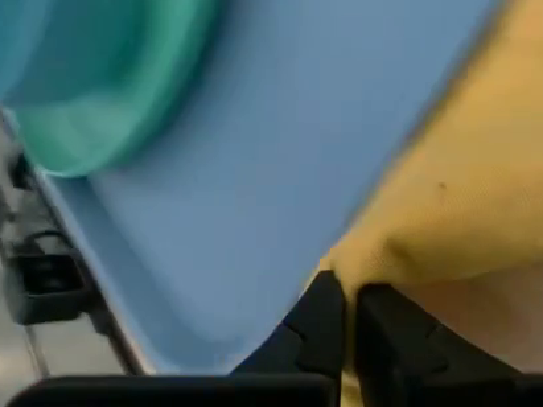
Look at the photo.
Quick one: the surface at (530, 313) or the surface at (334, 106), which is farther out from the camera?
Answer:
the surface at (334, 106)
Report the depth value at the surface at (119, 258). Measure in millimetres. A rough figure will do.
Answer:
about 293 mm
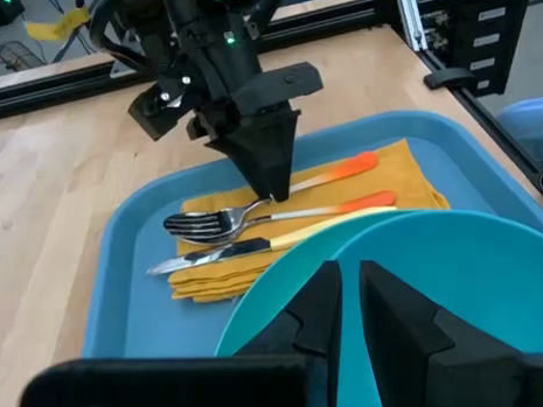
Quick one: the surface at (370, 106) or the surface at (209, 81), which is farther out from the camera?
Answer:
the surface at (370, 106)
Report the depth value at the surface at (58, 172). Measure in millimetres. A rough figure will do.
Answer:
about 484 mm
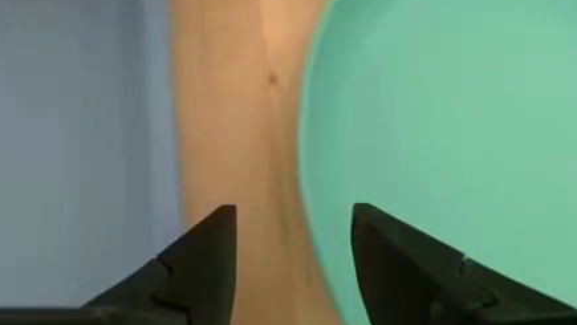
Report the depth value at the surface at (357, 57). Measure in millimetres. A rough figure will do.
Answer:
about 185 mm
